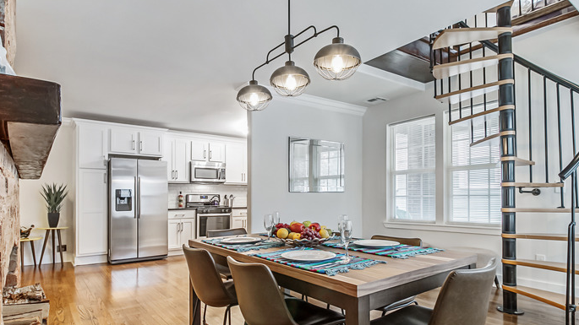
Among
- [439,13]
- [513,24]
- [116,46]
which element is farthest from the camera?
[513,24]

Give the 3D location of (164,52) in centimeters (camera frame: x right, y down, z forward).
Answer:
(-109, -96, 321)

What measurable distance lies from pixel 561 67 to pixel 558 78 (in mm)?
507

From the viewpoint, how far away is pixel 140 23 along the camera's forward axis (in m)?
2.68

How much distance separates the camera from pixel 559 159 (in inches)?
125

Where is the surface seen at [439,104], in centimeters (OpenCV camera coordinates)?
(183, -71, 444)

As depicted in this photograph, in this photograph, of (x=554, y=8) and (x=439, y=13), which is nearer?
(x=439, y=13)

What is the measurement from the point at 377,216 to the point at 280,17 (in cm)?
334

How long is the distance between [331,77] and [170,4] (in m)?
1.19

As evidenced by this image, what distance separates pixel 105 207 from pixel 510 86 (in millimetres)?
5582

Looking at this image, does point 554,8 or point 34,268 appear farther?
point 34,268

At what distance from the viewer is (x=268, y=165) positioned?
4425mm

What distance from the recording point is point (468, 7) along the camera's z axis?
2.48m

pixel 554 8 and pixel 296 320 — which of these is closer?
pixel 296 320

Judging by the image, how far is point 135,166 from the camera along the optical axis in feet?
19.0

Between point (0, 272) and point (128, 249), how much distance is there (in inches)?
206

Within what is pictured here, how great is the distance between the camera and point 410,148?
4.84 meters

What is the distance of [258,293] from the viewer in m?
1.66

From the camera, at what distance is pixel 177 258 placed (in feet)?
19.9

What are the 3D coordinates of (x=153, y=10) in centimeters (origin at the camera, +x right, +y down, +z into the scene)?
(-93, -104, 251)

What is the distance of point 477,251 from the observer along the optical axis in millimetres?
3627

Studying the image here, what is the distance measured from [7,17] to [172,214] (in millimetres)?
5503

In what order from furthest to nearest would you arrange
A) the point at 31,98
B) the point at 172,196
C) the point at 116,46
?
the point at 172,196
the point at 116,46
the point at 31,98
